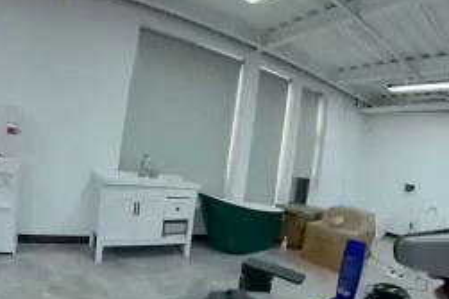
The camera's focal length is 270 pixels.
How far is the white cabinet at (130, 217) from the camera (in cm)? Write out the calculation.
True size ≈ 96.6 cm
Endpoints: (93, 217), (194, 217)
Size in pixels = 194 - 93 = 101 px
Depth = focal length × true size / size in pixels = 270 × 96.6 / 101 = 258.2 cm
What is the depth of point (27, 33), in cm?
202.3
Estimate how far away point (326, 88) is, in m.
4.40
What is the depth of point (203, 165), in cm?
331.8
